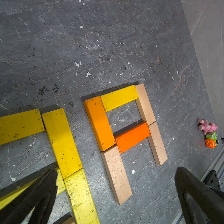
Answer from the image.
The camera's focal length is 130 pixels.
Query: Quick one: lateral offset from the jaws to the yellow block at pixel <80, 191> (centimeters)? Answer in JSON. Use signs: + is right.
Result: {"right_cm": -5.3}
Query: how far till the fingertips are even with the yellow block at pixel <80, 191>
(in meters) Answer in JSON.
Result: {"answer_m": 0.049}
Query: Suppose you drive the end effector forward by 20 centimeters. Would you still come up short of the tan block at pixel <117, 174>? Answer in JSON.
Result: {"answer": false}
